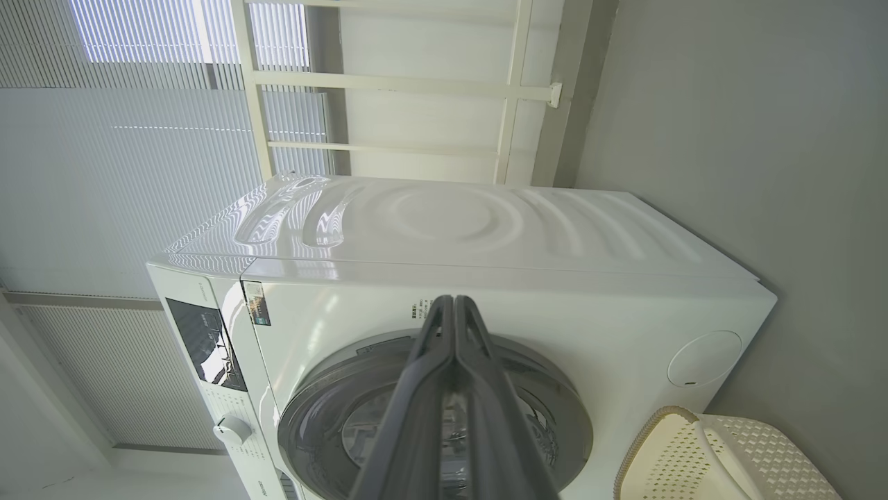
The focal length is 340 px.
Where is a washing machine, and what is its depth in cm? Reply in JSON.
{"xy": [300, 283], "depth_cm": 37.5}
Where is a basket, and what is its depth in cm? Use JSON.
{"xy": [676, 467], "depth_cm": 45.5}
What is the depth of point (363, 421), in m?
0.474
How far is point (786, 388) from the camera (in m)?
0.415
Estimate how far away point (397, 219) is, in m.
0.521
